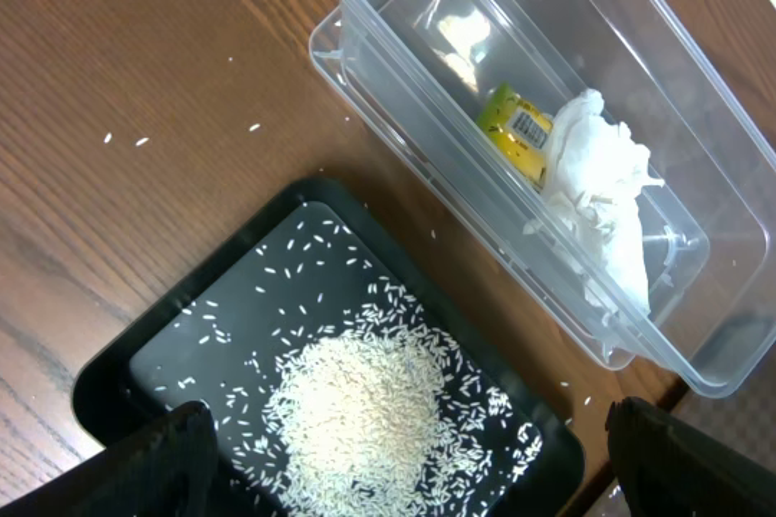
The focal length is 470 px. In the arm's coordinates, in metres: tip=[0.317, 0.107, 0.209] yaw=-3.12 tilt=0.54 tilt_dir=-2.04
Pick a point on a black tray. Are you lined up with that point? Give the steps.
Black tray: at (134, 375)
Spot straight below the gripper: (315, 315)
Gap right in the picture ~ -0.107 m
Gap up in the picture ~ -0.034 m
Picture right, in the arm's axes = (cos(yaw), sin(yaw)) = (cos(-3.12), sin(-3.12)) = (-1.000, -0.022)
Picture up, in the arm's axes = (-sin(yaw), cos(yaw)) = (0.022, -1.000)
Move = gap right * picture right + gap up * picture up = -0.107 * (-1.000, -0.022) + (-0.034) * (0.022, -1.000) = (0.106, 0.036) m
New position = tip + move = (0.317, 0.107) + (0.106, 0.036) = (0.423, 0.143) m
Distance to move = sqrt(0.106**2 + 0.036**2) = 0.112 m
Lined up (within 0.02 m)? 0.112 >= 0.02, so no
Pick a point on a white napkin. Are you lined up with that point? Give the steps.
White napkin: at (599, 181)
Spot straight below the gripper: (315, 315)
Gap right in the picture ~ 0.178 m
Gap up in the picture ~ 0.088 m
Picture right, in the arm's axes = (cos(yaw), sin(yaw)) = (cos(-3.12), sin(-3.12)) = (-1.000, -0.022)
Picture up, in the arm's axes = (-sin(yaw), cos(yaw)) = (0.022, -1.000)
Move = gap right * picture right + gap up * picture up = 0.178 * (-1.000, -0.022) + 0.088 * (0.022, -1.000) = (-0.176, -0.092) m
New position = tip + move = (0.317, 0.107) + (-0.176, -0.092) = (0.141, 0.015) m
Distance to move = sqrt((-0.176)**2 + (-0.092)**2) = 0.199 m
Lined up (within 0.02 m)? 0.199 >= 0.02, so no
